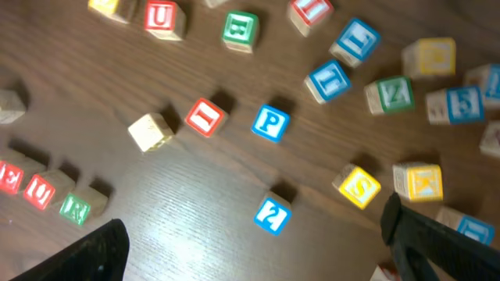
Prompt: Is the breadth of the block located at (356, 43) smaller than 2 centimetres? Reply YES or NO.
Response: NO

